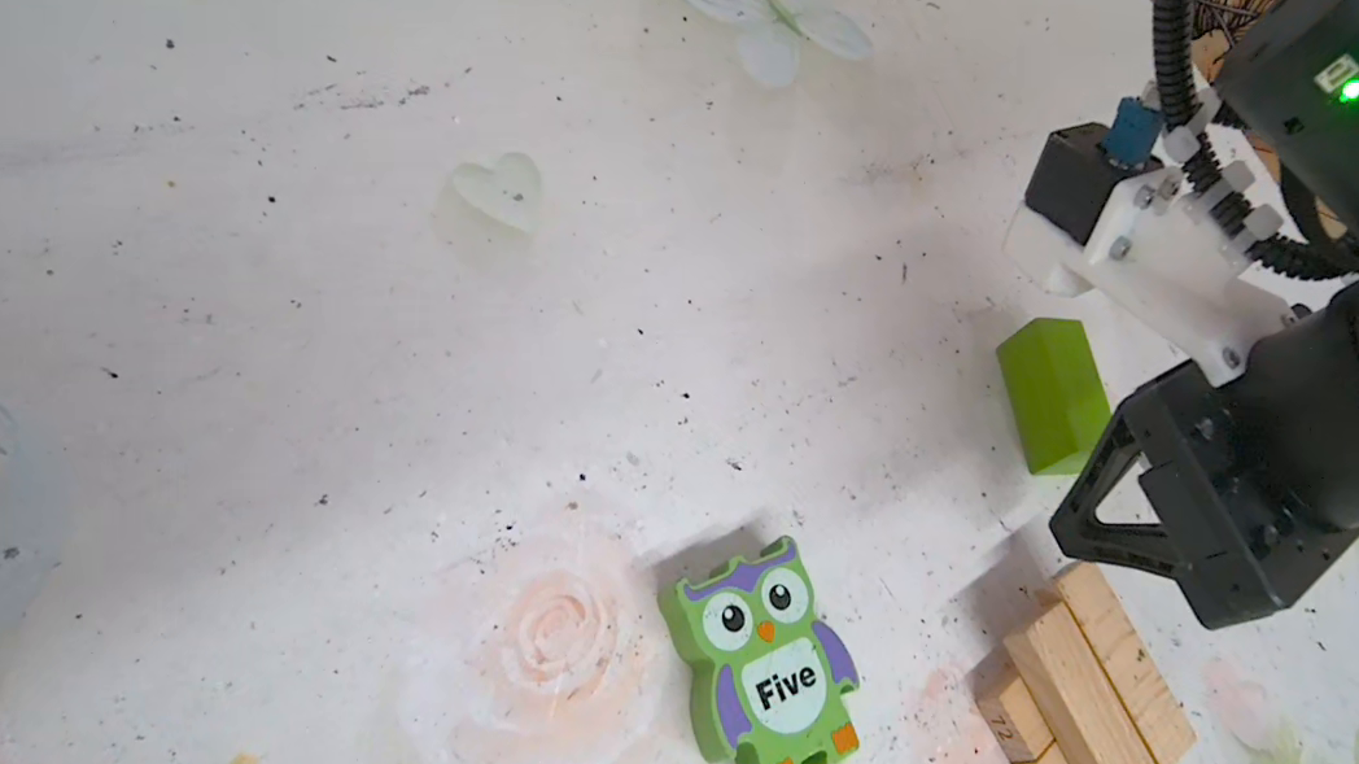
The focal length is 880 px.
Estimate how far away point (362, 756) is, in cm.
24.3
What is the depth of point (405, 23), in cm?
34.5
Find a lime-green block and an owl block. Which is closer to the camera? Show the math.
Lime-green block: at (1047, 358), depth ≈ 38.9 cm
Owl block: at (770, 660), depth ≈ 28.6 cm
Depths: 28.6 < 38.9
Answer: owl block
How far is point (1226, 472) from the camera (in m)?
0.247
